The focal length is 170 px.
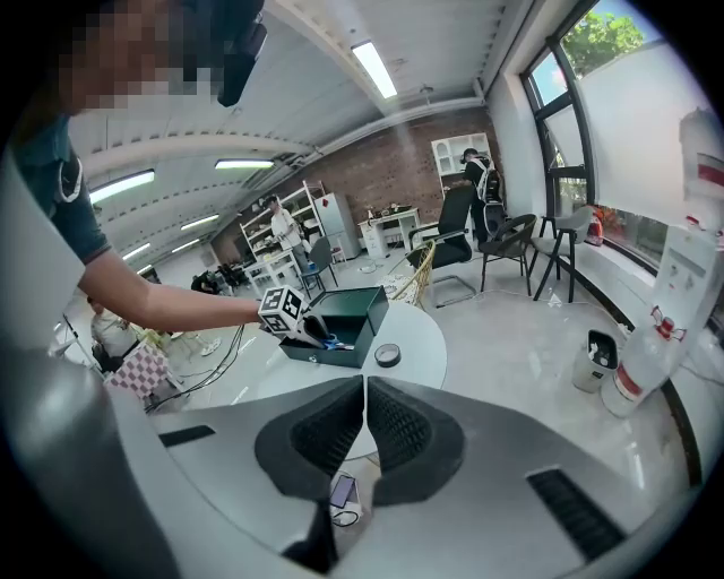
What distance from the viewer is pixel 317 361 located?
43.2 cm

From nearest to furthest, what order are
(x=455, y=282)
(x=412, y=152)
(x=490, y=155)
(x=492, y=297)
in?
1. (x=492, y=297)
2. (x=455, y=282)
3. (x=490, y=155)
4. (x=412, y=152)

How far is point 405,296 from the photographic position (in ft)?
3.302

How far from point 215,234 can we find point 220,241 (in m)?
0.341

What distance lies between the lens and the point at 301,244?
311.2 cm

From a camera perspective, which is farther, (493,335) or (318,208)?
(318,208)

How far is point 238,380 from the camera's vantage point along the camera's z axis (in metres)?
1.541

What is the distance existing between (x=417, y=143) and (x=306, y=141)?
101.39 inches

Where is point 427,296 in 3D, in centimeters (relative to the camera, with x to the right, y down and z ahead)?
(70.4, 6.5, 182.8)

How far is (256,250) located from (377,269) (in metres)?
4.520

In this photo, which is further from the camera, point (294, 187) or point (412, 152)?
point (294, 187)

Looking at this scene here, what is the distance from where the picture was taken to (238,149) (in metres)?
2.208

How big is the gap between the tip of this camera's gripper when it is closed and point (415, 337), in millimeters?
345

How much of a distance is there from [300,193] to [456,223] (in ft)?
13.277

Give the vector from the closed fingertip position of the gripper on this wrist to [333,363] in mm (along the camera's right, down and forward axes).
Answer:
(-70, 132, 306)

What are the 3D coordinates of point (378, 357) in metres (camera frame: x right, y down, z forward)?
(0.034, 0.151, 0.370)

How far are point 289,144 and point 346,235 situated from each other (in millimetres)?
2537

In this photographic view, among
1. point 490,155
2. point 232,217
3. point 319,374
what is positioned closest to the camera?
point 319,374

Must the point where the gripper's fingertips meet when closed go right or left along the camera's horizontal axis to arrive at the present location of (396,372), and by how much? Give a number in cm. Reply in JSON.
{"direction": "right", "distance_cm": 7.8}

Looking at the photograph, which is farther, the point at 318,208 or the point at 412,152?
the point at 318,208

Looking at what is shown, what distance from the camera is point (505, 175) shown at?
252.9 cm

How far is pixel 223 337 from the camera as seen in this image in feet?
8.435

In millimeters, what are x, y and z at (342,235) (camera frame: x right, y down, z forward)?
(-525, -1373, 4126)

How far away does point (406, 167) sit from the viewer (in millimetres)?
3311

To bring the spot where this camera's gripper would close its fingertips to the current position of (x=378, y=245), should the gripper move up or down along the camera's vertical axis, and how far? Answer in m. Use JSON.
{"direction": "up", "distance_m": 1.118}

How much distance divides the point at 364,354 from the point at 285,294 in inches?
9.30

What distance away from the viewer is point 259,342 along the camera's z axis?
7.008 ft
